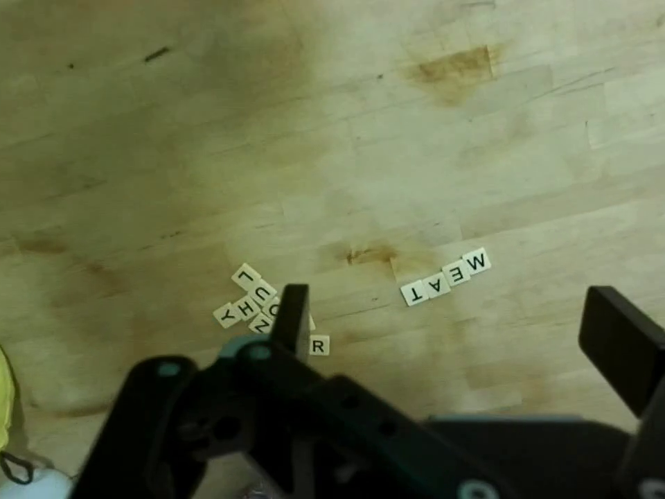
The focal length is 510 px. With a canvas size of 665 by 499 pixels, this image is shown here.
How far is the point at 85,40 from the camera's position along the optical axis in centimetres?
38.3

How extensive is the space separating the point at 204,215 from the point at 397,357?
0.670 ft

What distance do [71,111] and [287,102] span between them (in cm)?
17.0

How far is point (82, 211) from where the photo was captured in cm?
42.8

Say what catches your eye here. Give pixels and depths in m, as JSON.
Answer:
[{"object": "bench", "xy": [524, 174], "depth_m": 0.384}, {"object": "letter", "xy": [436, 284], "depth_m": 0.414}]

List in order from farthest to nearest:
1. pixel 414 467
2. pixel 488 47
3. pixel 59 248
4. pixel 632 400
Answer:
pixel 59 248, pixel 488 47, pixel 632 400, pixel 414 467

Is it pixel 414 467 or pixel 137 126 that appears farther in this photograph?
pixel 137 126

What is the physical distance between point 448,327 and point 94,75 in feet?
1.128

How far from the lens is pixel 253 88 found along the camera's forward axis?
15.06 inches

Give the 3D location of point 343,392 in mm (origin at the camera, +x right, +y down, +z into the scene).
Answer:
(2, 26, 94)

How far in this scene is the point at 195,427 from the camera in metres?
0.110

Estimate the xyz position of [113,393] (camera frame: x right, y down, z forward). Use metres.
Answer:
(-0.206, 0.136, 0.484)

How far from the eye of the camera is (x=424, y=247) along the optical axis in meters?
0.409

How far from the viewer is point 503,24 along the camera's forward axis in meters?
0.353

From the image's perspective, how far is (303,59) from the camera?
37.3 cm

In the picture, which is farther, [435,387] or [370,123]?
[435,387]

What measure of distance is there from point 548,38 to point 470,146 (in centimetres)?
8.9

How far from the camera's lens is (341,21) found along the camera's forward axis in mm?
362
